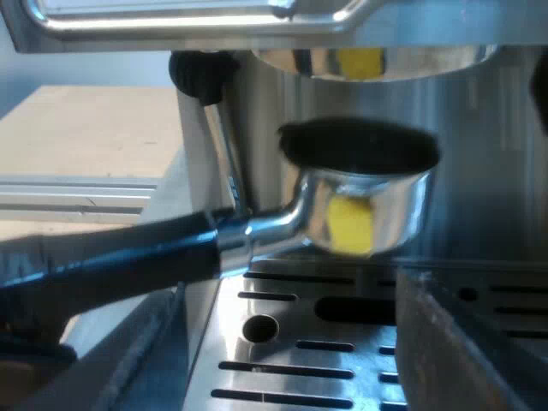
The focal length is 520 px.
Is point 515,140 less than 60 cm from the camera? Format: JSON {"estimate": true}
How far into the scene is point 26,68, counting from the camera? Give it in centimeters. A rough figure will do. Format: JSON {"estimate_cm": 71}
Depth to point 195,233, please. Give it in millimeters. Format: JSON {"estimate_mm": 182}
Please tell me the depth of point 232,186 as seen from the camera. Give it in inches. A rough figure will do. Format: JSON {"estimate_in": 11}
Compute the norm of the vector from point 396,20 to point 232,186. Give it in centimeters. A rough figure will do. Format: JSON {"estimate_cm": 17}
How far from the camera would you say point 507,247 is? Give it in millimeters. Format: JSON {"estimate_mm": 295}
